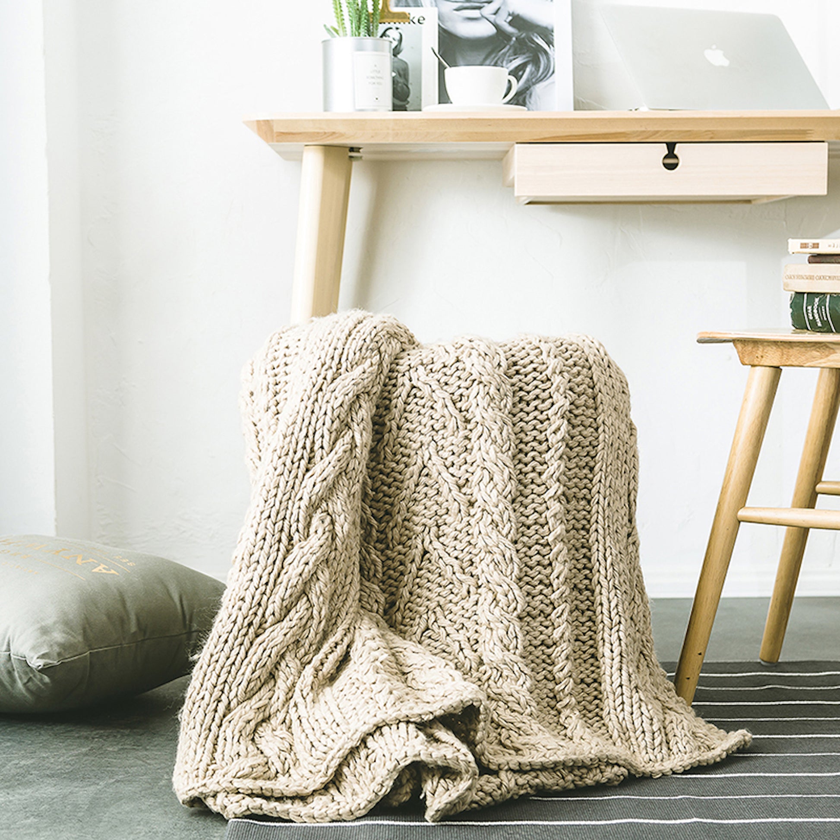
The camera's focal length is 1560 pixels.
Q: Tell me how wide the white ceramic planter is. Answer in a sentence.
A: It's about 0.3 ft across.
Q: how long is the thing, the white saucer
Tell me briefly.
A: Maybe 0.5 ft.
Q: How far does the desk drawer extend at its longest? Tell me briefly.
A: 1.6 ft end to end.
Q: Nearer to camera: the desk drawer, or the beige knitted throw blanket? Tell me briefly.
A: The beige knitted throw blanket.
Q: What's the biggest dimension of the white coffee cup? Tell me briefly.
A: Looks like 0.3 ft.
